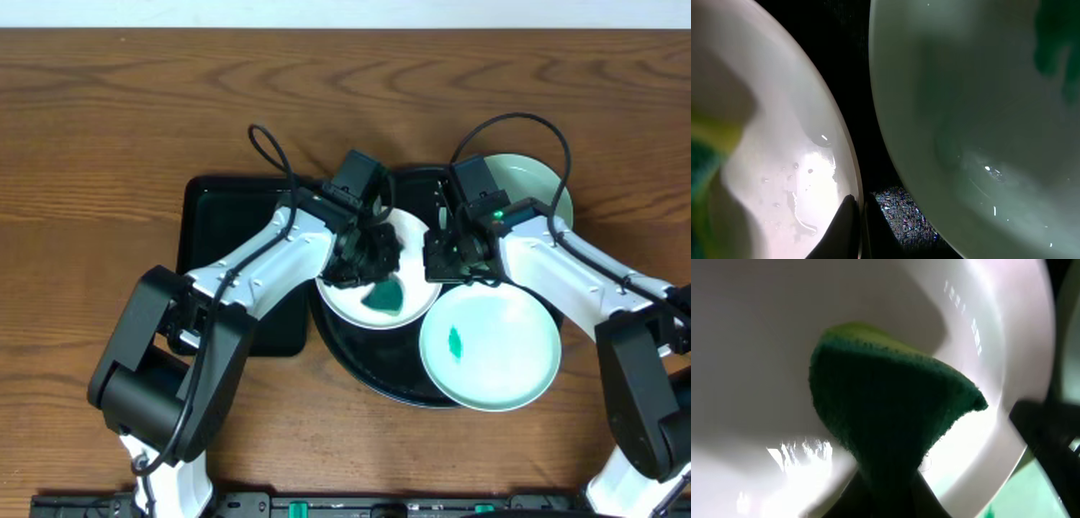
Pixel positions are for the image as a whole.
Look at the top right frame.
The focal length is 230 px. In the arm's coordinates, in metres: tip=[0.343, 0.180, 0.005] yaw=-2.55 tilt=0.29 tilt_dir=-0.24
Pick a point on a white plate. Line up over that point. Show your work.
White plate: at (793, 144)
Going straight down, the gripper lands at: (858, 206)
Offset right in the image ~ -0.029 m
Offset up in the image ~ 0.025 m
Image right, in the arm's axes = (cos(yaw), sin(yaw)) = (cos(-2.55), sin(-2.55)) = (-0.830, -0.558)
Image up, in the arm's axes = (-sin(yaw), cos(yaw)) = (0.558, -0.830)
Move = offset right * image right + offset up * image up = -0.029 * (-0.830, -0.558) + 0.025 * (0.558, -0.830) = (0.038, -0.005) m
Goal = tip + move = (0.343, 0.180) + (0.038, -0.005) = (0.381, 0.175) m
Length of the move = sqrt(0.038**2 + (-0.005)**2) = 0.038 m
Lined up before the move (within 0.02 m)? 0.038 >= 0.02, so no
